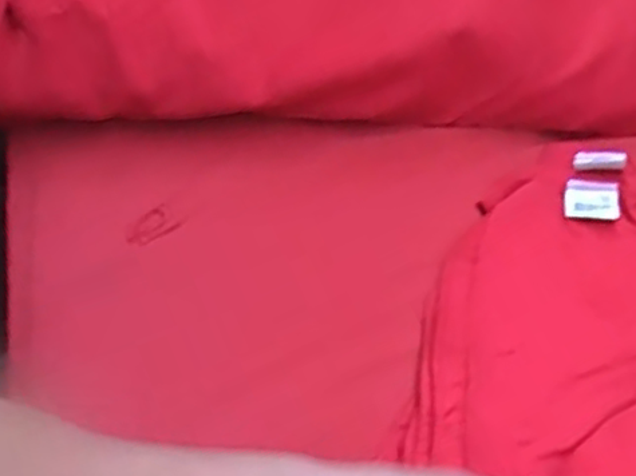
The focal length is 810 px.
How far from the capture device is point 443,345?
468 millimetres

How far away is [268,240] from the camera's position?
51.8 cm

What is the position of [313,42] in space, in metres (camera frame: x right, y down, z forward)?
(-0.002, -0.127, 0.514)

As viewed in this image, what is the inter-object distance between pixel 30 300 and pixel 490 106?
31.7 cm

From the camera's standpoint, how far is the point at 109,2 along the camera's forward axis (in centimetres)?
50.5

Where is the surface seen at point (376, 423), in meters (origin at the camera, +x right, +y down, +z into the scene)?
(0.034, 0.102, 0.460)

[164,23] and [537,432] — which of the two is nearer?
[537,432]

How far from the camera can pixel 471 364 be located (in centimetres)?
45.9

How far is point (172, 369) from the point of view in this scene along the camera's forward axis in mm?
481

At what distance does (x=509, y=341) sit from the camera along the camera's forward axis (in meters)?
0.461

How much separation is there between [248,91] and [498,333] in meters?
0.222

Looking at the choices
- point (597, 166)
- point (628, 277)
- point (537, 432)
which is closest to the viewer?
point (537, 432)

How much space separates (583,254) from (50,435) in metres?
0.318

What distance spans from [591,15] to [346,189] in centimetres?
20.7

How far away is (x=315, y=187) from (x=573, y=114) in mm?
186

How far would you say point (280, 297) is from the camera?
1.652 feet

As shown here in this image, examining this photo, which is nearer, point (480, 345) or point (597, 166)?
point (480, 345)

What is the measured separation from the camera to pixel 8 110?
518 mm

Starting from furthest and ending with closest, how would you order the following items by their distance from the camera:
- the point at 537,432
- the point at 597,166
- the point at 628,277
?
the point at 597,166 → the point at 628,277 → the point at 537,432

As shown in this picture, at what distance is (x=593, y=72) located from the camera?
1.742ft

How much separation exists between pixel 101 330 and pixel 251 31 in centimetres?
20.4

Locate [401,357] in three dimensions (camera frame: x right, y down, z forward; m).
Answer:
(0.050, 0.069, 0.482)

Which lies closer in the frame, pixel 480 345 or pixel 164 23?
pixel 480 345
